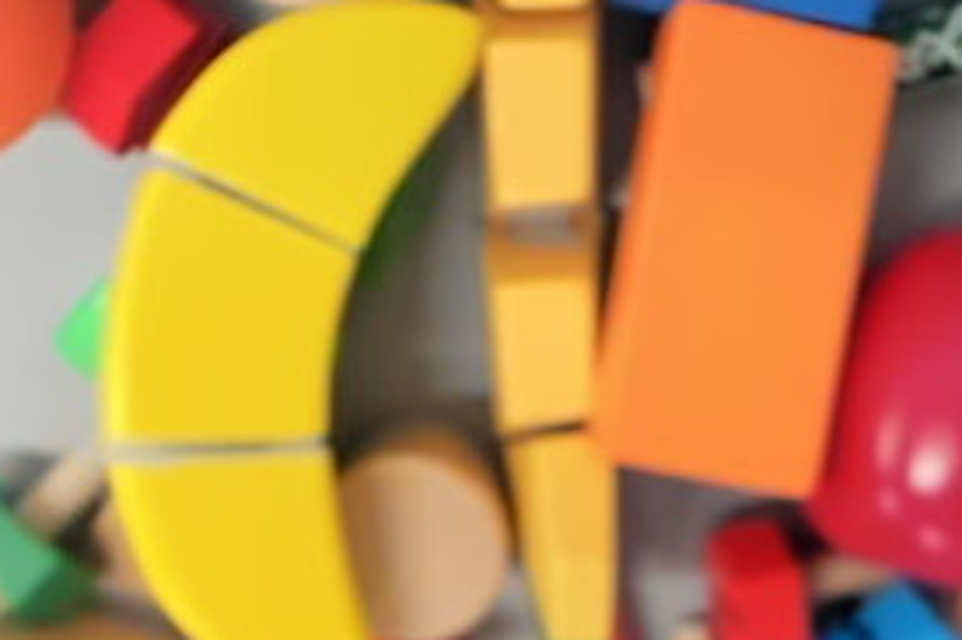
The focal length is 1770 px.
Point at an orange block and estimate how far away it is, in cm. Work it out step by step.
Location: (767, 120)
Edge pixels: (698, 476), (785, 19)
Size in the image = √((785 − 698)² + (476 − 19)²) = 465 px
Physical size ≈ 9.0 cm
Distance = focal length × physical size ÷ size in the image = 1770 × 9.0 ÷ 465 = 34.3 cm
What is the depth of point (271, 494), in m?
0.344
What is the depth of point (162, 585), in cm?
34.0
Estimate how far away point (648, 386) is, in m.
0.347
